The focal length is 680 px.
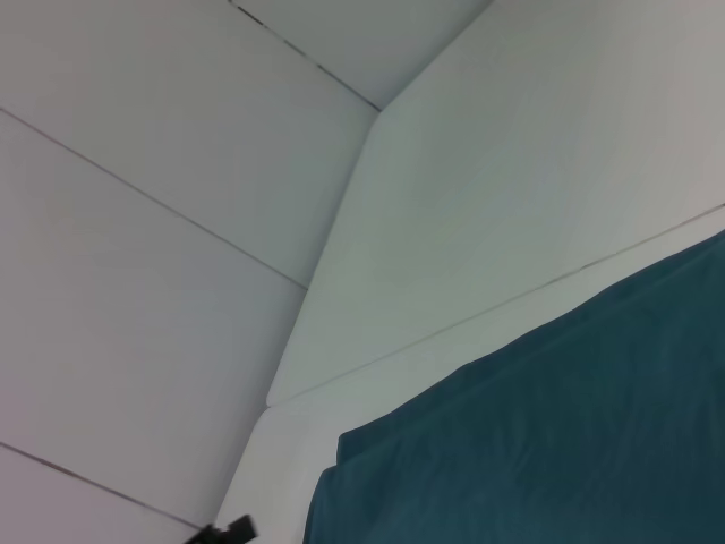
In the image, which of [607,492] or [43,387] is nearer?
[607,492]

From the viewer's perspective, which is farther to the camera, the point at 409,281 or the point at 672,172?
the point at 409,281

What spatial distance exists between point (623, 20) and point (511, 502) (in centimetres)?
44.7

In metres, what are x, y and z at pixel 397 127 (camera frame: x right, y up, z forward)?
(0.044, 0.233, 1.081)

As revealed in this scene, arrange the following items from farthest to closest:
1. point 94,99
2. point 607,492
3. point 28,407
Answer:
point 94,99 > point 28,407 > point 607,492

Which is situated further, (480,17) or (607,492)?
(480,17)

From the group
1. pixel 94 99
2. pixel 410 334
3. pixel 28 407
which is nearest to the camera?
pixel 410 334

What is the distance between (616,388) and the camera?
40.6 cm

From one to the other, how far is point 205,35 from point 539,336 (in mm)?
799

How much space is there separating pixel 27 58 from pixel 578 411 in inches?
33.94

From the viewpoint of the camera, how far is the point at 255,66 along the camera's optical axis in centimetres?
110.1

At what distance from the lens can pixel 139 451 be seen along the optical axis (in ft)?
2.917

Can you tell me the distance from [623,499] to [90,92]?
87.8 centimetres

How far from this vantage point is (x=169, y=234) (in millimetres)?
980

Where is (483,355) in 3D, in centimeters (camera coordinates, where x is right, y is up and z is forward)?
(9.0, -6.3, 54.2)

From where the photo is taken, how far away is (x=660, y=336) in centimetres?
39.7

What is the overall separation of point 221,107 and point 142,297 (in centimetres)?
32.5

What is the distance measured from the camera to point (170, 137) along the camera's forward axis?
1.011m

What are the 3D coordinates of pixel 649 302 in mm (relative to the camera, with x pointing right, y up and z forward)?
(170, -16, 419)

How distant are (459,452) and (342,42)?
2.601 feet

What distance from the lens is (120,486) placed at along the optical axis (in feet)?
2.850

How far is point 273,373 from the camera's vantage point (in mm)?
1009

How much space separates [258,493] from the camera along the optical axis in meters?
0.800
